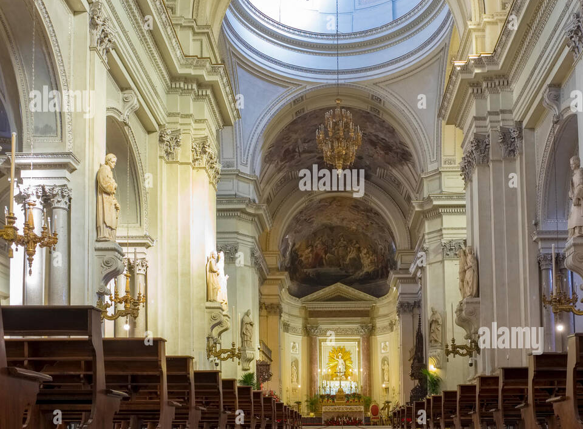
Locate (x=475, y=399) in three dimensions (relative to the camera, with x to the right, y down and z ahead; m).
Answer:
(2.33, 2.35, 11.48)

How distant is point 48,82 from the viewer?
1178 cm

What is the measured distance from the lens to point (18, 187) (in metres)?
11.6

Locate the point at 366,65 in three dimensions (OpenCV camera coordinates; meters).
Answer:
(2.52, -5.01, 30.49)

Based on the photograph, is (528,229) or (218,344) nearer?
(528,229)

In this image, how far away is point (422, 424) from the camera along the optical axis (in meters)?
17.9

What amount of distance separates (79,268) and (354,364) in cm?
3434

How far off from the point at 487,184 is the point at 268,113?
13040 millimetres

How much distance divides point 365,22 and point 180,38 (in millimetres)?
13596

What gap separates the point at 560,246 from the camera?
1536cm

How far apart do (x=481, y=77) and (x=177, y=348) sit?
7974mm

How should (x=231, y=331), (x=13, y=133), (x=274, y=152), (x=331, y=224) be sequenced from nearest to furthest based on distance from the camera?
(x=13, y=133) < (x=231, y=331) < (x=274, y=152) < (x=331, y=224)

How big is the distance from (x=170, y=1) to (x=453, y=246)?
39.5 feet

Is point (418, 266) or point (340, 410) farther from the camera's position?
point (340, 410)

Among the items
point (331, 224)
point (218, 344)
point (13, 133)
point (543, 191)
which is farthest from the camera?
point (331, 224)

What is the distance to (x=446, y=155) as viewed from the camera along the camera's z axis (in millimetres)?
27886

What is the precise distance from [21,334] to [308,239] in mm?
38216

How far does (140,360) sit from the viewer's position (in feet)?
25.0

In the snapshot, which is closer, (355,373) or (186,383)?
(186,383)

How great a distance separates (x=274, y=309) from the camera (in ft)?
124

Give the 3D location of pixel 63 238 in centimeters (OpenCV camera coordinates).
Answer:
(-286, 30, 1157)

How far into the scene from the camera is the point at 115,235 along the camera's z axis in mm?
12771

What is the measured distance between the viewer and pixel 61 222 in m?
11.5
